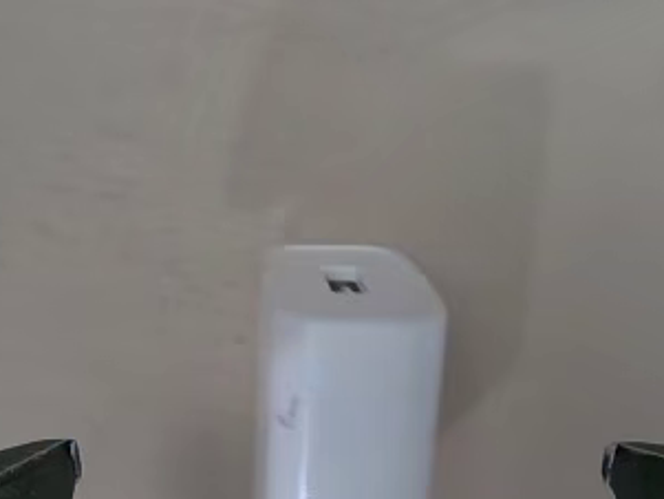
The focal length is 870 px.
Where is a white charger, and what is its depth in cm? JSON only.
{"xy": [351, 314], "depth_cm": 11.2}
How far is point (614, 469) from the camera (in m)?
0.106
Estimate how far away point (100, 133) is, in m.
0.133
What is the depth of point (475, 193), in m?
0.141
